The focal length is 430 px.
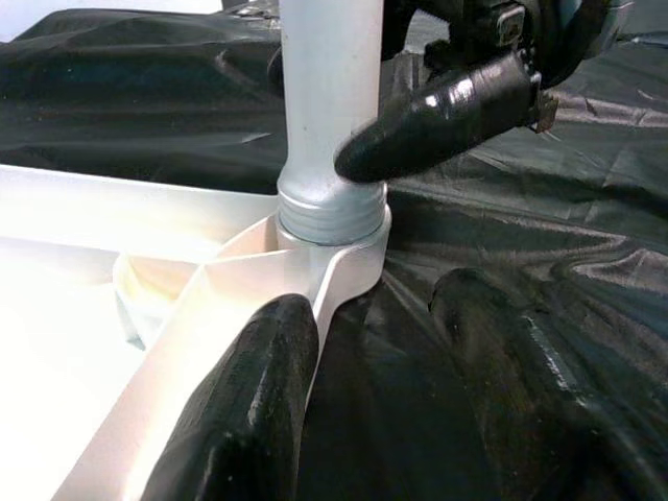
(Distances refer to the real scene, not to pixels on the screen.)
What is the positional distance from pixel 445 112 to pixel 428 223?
0.10 meters

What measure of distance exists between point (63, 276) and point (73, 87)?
230 millimetres

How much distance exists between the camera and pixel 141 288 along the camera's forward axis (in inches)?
7.00

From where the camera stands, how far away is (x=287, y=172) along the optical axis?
0.584 ft

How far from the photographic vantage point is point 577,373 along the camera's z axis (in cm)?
6.1

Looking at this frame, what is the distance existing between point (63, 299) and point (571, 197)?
0.29 m

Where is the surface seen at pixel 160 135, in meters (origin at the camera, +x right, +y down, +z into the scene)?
(-0.129, -0.085, 0.309)

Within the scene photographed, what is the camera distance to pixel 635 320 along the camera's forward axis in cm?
19.9

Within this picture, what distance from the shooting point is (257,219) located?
0.690 ft

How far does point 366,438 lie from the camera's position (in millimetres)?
148

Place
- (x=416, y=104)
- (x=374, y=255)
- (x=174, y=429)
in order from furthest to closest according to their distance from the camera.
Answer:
(x=374, y=255), (x=416, y=104), (x=174, y=429)

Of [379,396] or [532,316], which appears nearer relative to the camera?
[532,316]

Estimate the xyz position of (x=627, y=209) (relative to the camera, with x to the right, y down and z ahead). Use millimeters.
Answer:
(181, -27, 263)

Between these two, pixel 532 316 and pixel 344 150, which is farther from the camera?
pixel 344 150

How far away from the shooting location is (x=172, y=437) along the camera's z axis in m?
0.06

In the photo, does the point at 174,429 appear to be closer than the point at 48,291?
Yes

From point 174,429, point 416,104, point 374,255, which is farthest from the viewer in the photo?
point 374,255

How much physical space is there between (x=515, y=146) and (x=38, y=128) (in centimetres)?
35.4

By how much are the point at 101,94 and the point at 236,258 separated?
27.4 cm

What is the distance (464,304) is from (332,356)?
9.9 cm

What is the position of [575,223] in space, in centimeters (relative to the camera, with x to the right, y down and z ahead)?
(14.2, -1.7, 25.1)

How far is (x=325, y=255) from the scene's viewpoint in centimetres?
17.7

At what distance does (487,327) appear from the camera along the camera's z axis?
0.08 m
